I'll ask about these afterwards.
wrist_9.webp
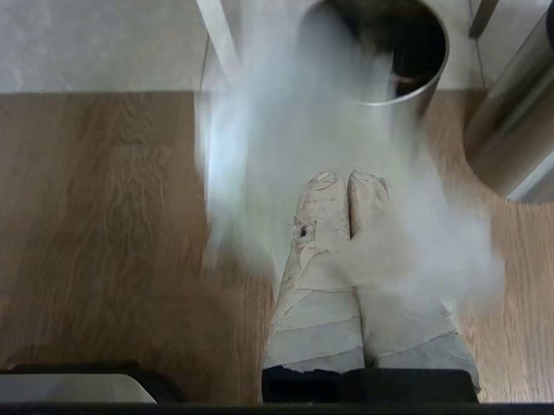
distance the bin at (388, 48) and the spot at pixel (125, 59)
63.2 cm
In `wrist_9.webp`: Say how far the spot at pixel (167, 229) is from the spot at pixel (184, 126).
22.9 cm
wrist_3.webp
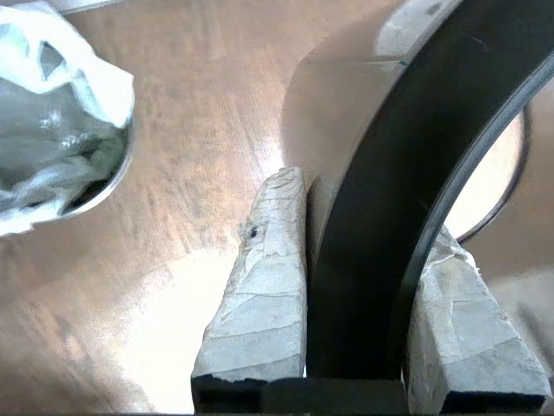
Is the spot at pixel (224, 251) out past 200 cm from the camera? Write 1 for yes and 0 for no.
0
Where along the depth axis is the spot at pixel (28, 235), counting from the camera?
68.7 cm
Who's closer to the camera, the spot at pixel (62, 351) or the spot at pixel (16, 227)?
The spot at pixel (16, 227)
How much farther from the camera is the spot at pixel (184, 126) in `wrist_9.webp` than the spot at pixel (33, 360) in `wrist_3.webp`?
12.2 cm
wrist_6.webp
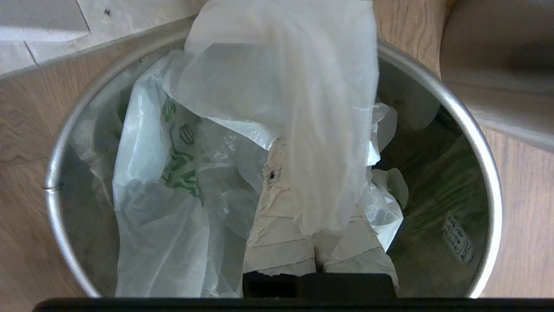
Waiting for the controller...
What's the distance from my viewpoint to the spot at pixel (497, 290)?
50.5 cm
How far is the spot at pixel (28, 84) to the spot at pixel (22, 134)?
9.0 cm
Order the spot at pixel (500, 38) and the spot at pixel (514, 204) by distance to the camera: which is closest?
The spot at pixel (500, 38)
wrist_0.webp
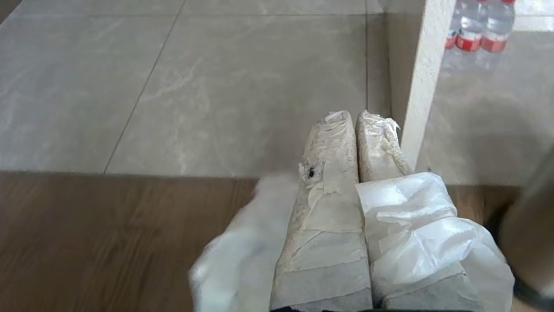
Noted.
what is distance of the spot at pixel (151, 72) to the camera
115.8 cm
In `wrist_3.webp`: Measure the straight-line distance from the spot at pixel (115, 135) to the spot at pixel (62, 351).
46.3 cm
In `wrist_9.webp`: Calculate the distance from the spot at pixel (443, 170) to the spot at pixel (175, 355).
59.9 cm
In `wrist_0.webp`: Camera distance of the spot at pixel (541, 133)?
85.9 cm
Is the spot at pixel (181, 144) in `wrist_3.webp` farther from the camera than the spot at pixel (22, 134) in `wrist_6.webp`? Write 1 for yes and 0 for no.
1
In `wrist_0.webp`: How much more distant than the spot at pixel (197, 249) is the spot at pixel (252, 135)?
15.8 cm
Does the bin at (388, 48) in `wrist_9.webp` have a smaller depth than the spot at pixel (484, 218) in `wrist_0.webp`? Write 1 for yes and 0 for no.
1
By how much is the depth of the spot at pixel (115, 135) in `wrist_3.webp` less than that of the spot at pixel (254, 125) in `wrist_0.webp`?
51.7 cm
